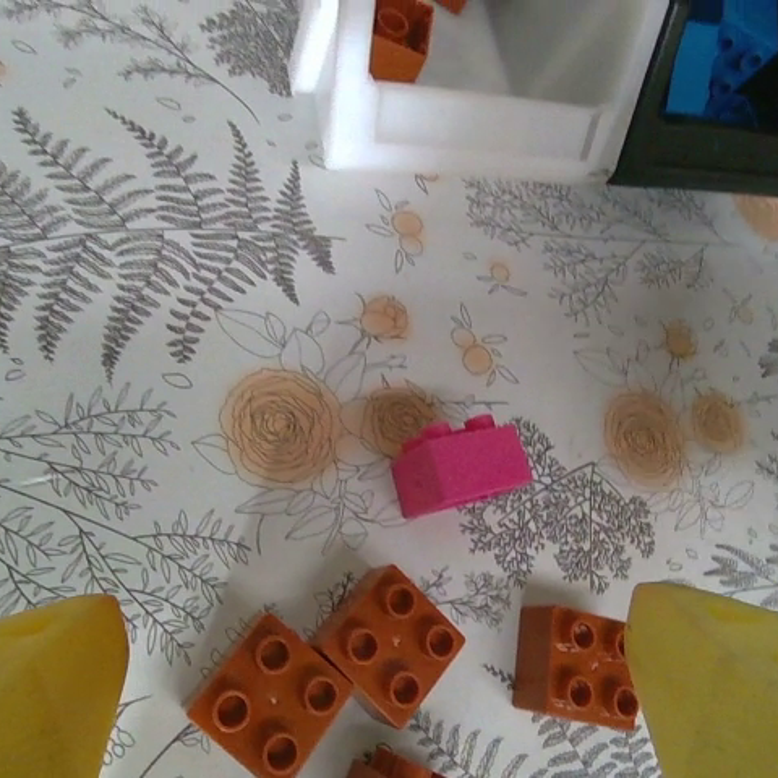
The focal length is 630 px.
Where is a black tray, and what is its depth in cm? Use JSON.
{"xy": [723, 159], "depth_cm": 27.1}
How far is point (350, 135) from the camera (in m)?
0.211
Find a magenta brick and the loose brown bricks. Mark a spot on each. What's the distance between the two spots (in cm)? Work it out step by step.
Magenta brick: pixel (461, 464), depth ≈ 18.7 cm
Loose brown bricks: pixel (393, 621), depth ≈ 17.6 cm
Difference across the image ≈ 4.8 cm
Depth difference = 18.7 - 17.6 = 1.1 cm
Total distance = sqrt(difference across the image^2 + depth difference^2) = sqrt(4.8^2 + 1.1^2) = 4.9 cm
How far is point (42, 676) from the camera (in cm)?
7.2
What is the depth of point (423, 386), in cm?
22.9
